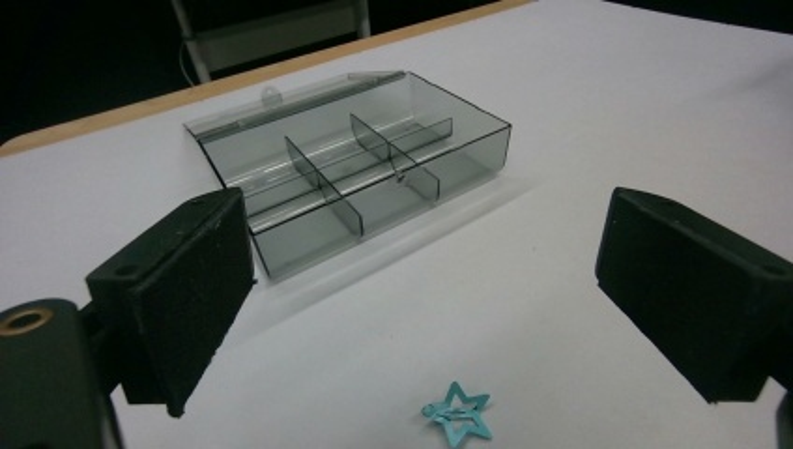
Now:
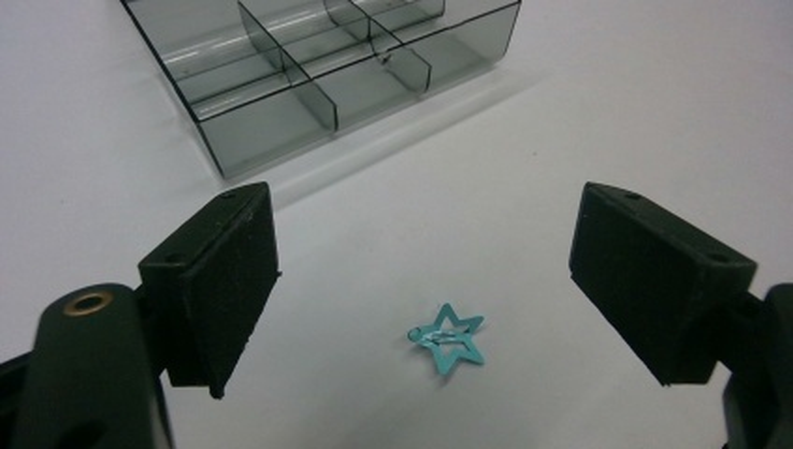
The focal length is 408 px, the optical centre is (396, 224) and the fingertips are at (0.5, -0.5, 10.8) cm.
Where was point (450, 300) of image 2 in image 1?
[458, 379]
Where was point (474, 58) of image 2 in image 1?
[478, 170]
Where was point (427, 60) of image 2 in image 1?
[436, 176]
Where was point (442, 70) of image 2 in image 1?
[451, 181]
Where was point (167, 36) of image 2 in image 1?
[228, 164]
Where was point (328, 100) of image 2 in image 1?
[355, 212]
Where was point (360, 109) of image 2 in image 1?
[383, 216]
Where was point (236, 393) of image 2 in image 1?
out of view
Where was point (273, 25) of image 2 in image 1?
[313, 151]
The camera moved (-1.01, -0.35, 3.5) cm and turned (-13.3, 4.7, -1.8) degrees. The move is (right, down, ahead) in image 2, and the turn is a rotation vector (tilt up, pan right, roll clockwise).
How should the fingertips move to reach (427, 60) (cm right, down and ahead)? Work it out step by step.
Match in image 1: (436, 176)
Lens distortion: small
With the camera's turn undone = (436, 176) rotated by (13.3, -4.7, 1.8) degrees = (407, 77)
Disparity in x = 407 - 427 = -20 px
Pixels from centre = 407 - 396 = 11 px
Depth = (focal length * move right - pixels from centre * move ahead) / disparity = (408 * (-1.01) - 11 * 3.5) / (-20) = (-412.08 - 38.5) / (-20) = -450.58 / (-20) = 22.5 cm
Right of the camera = (x - centre x) * depth / focal length = (427 - 396) * 22.5 / 408 = 1.7 cm
Down from the camera = (y - centre y) * depth / focal length = (60 - 224) * 22.5 / 408 = -9.0 cm
Offset = (right, down, depth) - fingertips = (1.7, -9.0, 22.5) - (0.5, -0.5, 10.8) = (1.2, -8.5, 11.7) cm
Between the fingers? no
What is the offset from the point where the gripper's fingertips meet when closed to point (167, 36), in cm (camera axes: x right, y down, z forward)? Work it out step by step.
Match in image 1: (228, 164)
Lens distortion: small, but there's too little parallax to triangulate reliably
Depth by eye: about 24.5 cm
Right of the camera: about -13.9 cm
Down from the camera: about -11.5 cm
Offset = (right, down, depth) - fingertips = (-13.9, -11.5, 24.5) - (0.5, -0.5, 10.8) = (-14.4, -11.0, 13.7) cm
Between the fingers? no
